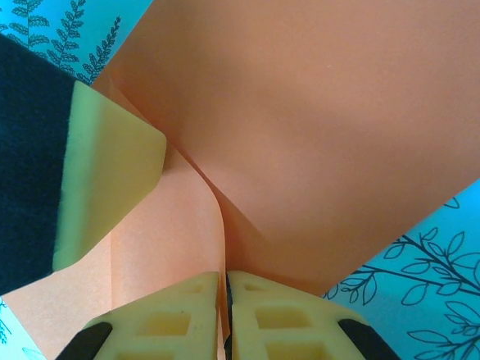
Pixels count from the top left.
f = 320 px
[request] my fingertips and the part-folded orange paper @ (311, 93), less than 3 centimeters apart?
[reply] No.
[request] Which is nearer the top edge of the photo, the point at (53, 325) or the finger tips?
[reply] The finger tips.
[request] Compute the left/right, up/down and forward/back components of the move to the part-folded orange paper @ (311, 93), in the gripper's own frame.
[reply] 2.2 centimeters to the right, then 5.3 centimeters up, then 1.3 centimeters forward.
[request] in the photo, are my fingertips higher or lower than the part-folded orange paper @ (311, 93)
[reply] Lower.
